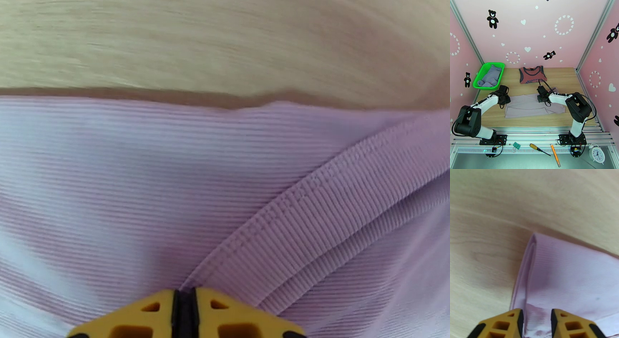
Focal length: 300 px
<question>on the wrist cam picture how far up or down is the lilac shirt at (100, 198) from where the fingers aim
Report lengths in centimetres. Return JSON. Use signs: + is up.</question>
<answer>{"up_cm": 2.8}</answer>
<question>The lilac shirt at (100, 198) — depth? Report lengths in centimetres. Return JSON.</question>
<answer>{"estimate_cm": 9.4}</answer>
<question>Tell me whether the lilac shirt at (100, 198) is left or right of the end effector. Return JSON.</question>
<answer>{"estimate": "left"}</answer>
